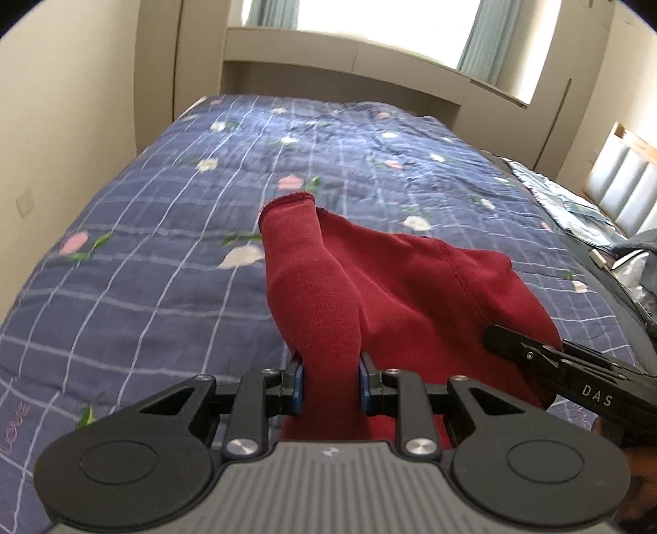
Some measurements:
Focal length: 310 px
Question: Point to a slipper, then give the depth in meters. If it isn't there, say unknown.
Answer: unknown

